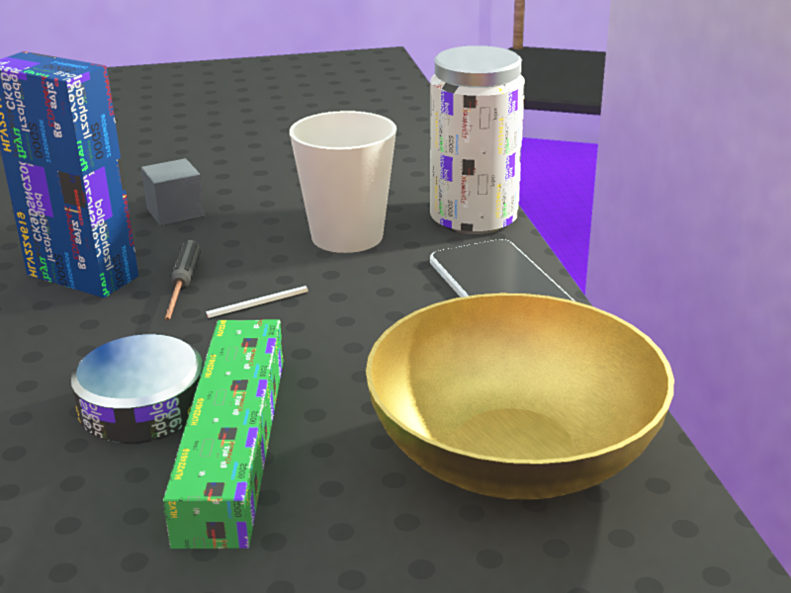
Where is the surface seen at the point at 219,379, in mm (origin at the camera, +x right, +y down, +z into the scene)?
(-113, 53, 672)

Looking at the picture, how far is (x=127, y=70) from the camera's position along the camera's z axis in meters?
1.36

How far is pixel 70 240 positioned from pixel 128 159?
0.29 meters

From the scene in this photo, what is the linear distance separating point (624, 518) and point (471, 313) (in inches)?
7.00

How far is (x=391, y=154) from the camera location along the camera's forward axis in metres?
0.88

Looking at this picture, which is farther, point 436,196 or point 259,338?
point 436,196

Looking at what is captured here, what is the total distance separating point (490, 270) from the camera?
2.803 feet

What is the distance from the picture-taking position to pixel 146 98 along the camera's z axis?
126.7cm

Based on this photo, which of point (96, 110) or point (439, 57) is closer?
point (96, 110)

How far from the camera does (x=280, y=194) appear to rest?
3.325 feet

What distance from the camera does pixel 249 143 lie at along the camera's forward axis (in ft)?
3.71

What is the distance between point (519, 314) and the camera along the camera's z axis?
0.71 m

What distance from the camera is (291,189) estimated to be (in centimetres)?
102.3

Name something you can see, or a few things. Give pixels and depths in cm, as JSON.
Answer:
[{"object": "cube", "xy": [173, 192], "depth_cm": 94.5}]

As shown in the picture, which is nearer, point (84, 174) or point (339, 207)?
point (84, 174)

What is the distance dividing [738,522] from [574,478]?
11.0 cm

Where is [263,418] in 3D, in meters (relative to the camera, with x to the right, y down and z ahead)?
(-0.082, 0.076, 0.650)

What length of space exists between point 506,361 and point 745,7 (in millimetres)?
623
